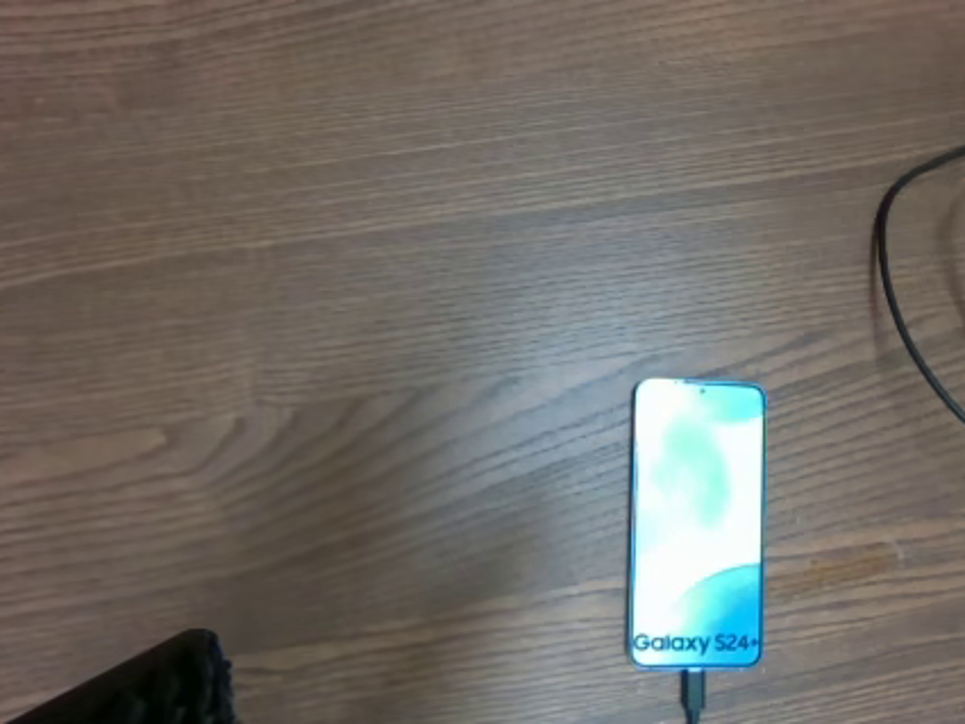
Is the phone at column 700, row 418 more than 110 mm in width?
No
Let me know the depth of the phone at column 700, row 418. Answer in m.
0.416
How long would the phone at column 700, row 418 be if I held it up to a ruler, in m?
0.157
